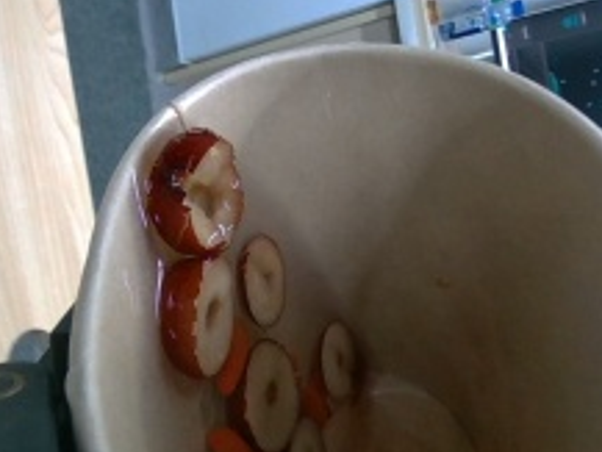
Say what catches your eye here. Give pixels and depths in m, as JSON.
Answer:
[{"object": "paper cup", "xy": [411, 314], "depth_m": 0.134}]

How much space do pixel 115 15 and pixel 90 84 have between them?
0.238m

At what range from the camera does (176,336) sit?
0.087m

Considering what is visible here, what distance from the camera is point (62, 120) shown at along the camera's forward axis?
0.482 metres

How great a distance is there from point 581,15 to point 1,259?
64.80 inches

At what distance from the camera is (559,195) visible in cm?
9.0

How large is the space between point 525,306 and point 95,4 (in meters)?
1.568

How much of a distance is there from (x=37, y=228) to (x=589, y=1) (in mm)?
1624

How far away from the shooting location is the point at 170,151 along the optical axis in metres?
0.085

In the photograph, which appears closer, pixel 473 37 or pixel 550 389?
pixel 550 389

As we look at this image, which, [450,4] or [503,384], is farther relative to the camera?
[450,4]

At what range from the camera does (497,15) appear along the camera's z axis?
147.1 cm

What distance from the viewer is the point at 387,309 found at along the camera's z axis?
0.450 feet

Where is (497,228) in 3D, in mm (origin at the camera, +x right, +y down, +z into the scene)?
(34, 0, 103)

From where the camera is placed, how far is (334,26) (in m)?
1.473

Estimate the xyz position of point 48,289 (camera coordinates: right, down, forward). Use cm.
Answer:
(-18.6, 4.7, 44.5)

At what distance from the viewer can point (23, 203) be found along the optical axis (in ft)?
1.429

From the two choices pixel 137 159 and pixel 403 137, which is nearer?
pixel 137 159
